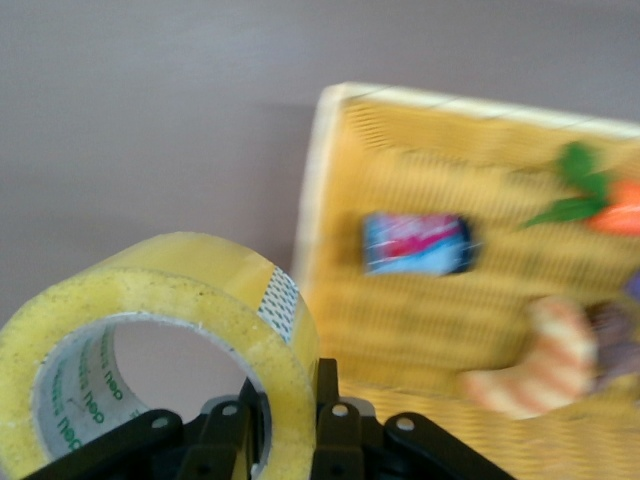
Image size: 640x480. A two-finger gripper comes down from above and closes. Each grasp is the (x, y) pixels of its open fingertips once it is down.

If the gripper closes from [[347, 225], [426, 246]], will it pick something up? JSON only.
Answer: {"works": false, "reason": "finger_hits_object"}

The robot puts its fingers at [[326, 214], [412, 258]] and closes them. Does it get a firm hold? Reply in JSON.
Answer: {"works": false, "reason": "finger_hits_object"}

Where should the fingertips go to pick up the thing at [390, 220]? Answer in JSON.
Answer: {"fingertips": [[413, 277], [418, 197]]}

